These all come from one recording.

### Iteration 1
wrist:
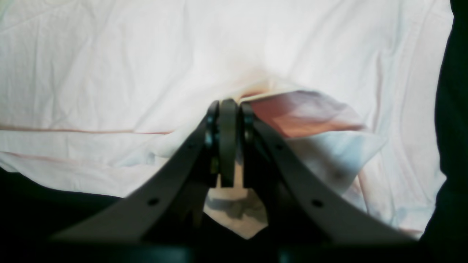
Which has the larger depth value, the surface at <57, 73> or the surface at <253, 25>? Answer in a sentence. Of the surface at <57, 73> and the surface at <253, 25>, the one with the larger depth is the surface at <57, 73>.
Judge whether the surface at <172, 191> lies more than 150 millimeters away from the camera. no
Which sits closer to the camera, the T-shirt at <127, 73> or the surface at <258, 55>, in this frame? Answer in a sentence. Between the T-shirt at <127, 73> and the surface at <258, 55>, the one closer to the camera is the surface at <258, 55>.

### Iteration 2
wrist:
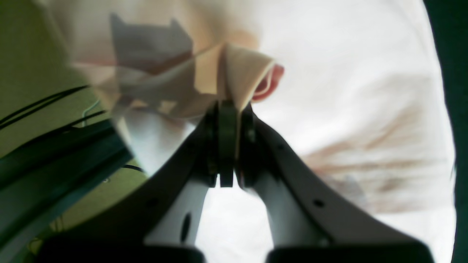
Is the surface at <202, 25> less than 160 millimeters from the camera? yes
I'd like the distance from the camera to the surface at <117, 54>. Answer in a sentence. From the viewpoint of this photo, the surface at <117, 54> is 129 millimeters away.

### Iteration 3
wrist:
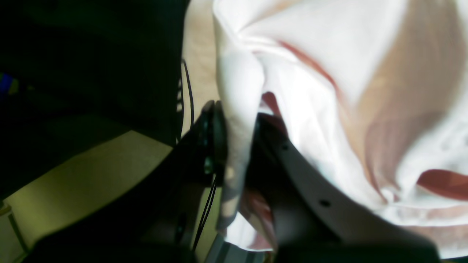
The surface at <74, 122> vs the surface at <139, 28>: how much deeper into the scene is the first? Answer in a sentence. Measured from the camera, the surface at <74, 122> sits behind the surface at <139, 28> by 639 millimeters.
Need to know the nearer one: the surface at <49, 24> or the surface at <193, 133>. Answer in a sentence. From the camera's viewpoint, the closer of the surface at <49, 24> and the surface at <193, 133> is the surface at <193, 133>.
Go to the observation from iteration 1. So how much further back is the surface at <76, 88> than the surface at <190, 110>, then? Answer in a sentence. From the camera, the surface at <76, 88> is more distant than the surface at <190, 110> by 47 millimeters.
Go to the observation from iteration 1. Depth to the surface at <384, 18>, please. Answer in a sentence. The z-distance from the camera to the surface at <384, 18> is 155 millimeters.
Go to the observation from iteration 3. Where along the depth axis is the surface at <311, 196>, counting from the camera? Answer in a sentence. The depth of the surface at <311, 196> is 59 millimeters.
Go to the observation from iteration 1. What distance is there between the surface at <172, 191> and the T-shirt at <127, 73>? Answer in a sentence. Between the surface at <172, 191> and the T-shirt at <127, 73>, the distance is 222 millimeters.
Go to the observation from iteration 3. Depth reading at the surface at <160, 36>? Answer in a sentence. The estimated depth of the surface at <160, 36> from the camera is 179 millimeters.
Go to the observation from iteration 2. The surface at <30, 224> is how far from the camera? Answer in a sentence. The surface at <30, 224> sits 141 millimeters from the camera.
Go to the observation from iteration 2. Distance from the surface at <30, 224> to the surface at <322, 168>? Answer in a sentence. Measured in 3D, the distance from the surface at <322, 168> to the surface at <30, 224> is 215 millimeters.
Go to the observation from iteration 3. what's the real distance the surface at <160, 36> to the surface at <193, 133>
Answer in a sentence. The segment joining the surface at <160, 36> and the surface at <193, 133> has a length of 134 millimeters.
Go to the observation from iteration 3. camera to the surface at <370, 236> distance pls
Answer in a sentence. Measured from the camera, the surface at <370, 236> is 47 millimeters away.
